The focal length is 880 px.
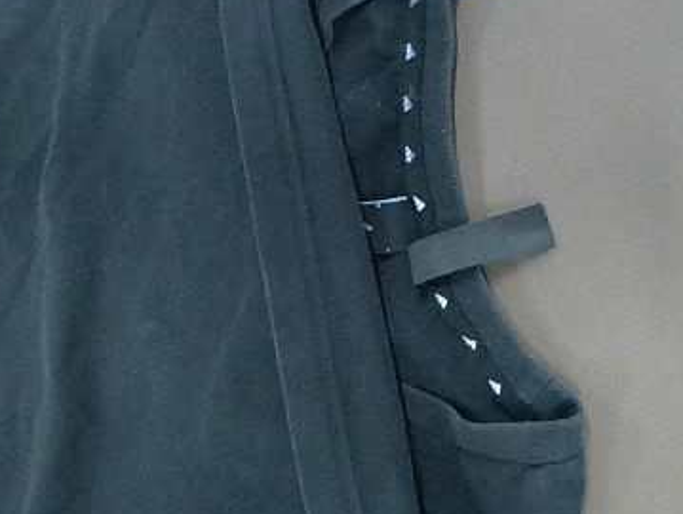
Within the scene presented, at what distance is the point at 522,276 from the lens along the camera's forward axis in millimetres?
329

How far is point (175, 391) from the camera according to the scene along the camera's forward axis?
0.409 meters

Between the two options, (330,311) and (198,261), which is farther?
(198,261)

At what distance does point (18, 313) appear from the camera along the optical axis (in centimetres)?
46.0

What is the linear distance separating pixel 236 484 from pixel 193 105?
17.3 centimetres

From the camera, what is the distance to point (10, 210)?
461mm

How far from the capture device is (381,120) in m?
0.353

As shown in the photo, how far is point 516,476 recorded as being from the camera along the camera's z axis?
0.329 m

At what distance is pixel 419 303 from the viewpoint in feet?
1.139

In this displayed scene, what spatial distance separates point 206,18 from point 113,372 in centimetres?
17.5

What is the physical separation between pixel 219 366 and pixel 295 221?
0.079 metres

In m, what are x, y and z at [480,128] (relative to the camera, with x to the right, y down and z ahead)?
(0.052, -0.049, 0.335)

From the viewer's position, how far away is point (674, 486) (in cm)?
30.4

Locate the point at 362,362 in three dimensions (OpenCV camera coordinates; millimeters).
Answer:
(8, 42, 355)

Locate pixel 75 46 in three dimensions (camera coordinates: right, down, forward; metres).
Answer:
(-0.134, -0.106, 0.436)

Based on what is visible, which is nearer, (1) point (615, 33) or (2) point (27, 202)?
(1) point (615, 33)

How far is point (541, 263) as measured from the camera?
0.325 m

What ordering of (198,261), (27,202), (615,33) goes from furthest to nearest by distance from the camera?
(27,202) > (198,261) > (615,33)

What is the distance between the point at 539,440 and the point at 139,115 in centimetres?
23.5

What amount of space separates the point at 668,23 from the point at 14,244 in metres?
0.334

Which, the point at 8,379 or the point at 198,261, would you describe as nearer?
the point at 198,261

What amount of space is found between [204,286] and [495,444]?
150 millimetres

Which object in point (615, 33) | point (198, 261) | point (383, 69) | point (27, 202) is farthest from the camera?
point (27, 202)
